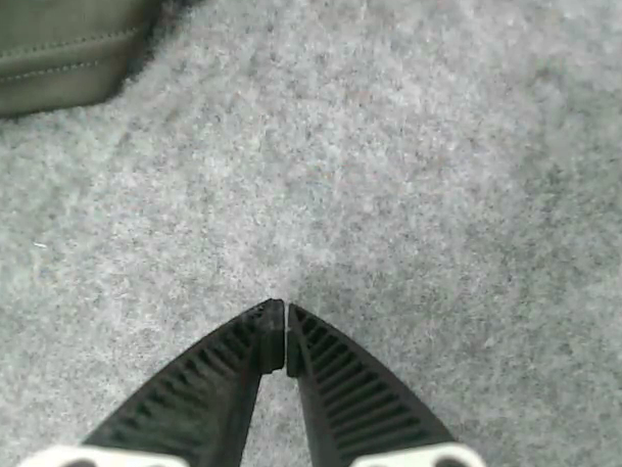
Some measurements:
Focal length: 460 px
Seen from the camera, of the point at column 224, row 385 and the point at column 380, row 136 the further one is the point at column 380, row 136.
The distance between the lens and the point at column 334, row 294 is 5.4in.
Between the point at column 488, row 322 and the point at column 349, row 279, the distance is 1.7in.
The point at column 89, row 187 is at a depth of 5.7in.
